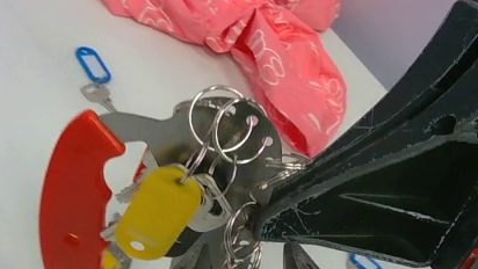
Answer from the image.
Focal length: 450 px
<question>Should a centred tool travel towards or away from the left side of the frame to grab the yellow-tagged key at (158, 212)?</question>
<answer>towards</answer>
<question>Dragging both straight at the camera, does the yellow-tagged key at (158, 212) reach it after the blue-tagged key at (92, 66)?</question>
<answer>no</answer>
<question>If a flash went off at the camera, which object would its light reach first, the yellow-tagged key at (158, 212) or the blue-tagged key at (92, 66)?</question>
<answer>the yellow-tagged key</answer>
